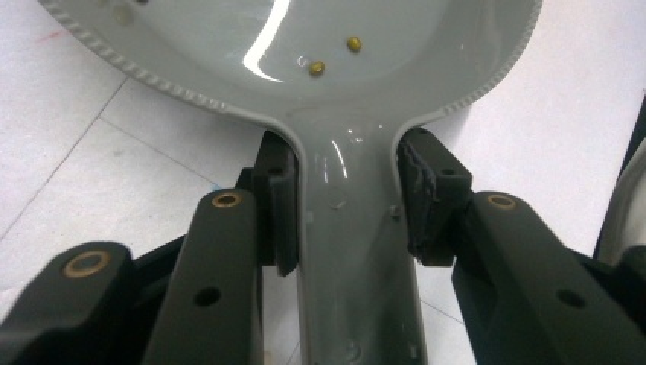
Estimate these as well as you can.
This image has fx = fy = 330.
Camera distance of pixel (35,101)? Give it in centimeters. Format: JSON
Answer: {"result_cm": 10.0}
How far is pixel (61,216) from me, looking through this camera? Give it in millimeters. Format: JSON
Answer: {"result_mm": 97}
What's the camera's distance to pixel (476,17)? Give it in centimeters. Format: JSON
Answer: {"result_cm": 11.7}
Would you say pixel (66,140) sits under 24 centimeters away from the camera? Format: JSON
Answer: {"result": true}
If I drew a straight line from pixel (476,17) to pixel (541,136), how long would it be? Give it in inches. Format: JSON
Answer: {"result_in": 2.6}
